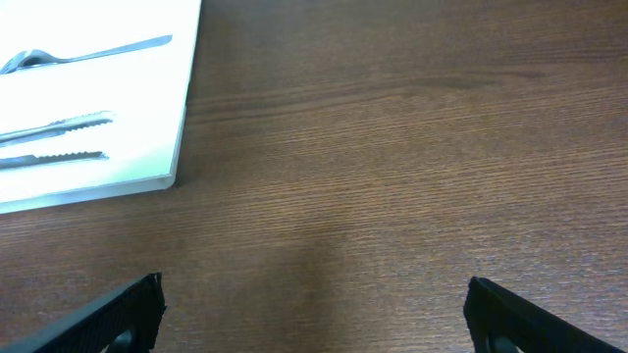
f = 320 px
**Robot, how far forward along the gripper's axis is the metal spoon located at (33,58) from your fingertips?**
11.9 in.

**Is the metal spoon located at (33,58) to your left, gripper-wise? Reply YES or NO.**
YES.

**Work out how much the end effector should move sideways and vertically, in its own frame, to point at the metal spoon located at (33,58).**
12.3 in to the left and 1.7 in up.

